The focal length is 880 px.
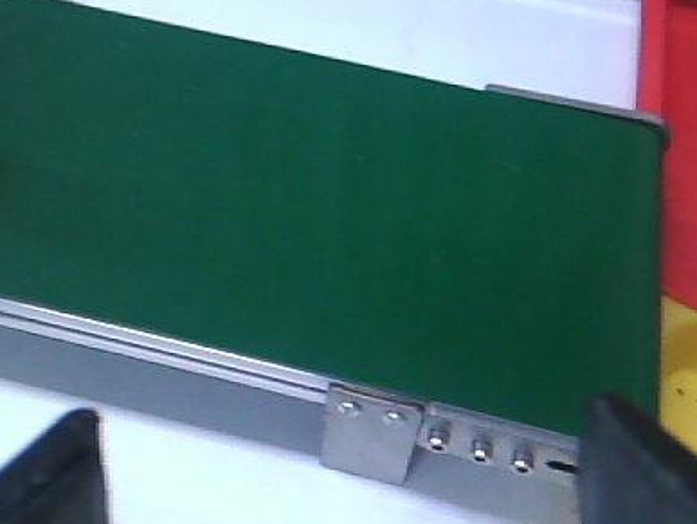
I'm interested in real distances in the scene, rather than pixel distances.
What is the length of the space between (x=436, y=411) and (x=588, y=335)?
6.3 cm

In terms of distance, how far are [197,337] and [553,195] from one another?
0.149m

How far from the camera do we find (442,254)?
32.9 centimetres

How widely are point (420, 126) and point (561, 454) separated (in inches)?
5.61

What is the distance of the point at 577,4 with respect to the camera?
0.516 meters

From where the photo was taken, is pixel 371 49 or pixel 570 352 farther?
pixel 371 49

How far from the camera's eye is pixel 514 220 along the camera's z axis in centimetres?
34.0

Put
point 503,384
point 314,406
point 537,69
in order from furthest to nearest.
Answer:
point 537,69, point 314,406, point 503,384

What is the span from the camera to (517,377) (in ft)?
0.994

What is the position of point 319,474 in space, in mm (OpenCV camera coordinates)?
(-11, 83, 353)

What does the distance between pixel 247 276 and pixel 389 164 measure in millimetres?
76

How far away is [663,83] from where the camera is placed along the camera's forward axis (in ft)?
1.573

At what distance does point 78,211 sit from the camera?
0.328m

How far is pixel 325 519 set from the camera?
13.51 inches

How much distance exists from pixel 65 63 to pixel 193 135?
6.7 centimetres

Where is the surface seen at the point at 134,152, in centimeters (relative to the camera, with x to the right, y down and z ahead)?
(-8.4, -4.3, 34.5)

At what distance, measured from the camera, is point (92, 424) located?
0.380 ft

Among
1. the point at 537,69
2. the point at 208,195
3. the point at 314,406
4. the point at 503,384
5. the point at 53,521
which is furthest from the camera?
the point at 537,69

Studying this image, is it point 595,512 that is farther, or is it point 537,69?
point 537,69

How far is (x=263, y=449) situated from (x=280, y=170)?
11.1cm

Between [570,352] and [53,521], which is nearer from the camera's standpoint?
[53,521]

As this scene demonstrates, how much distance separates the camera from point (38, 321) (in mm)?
316

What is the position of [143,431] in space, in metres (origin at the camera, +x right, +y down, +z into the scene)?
(-0.082, 0.068, 0.358)
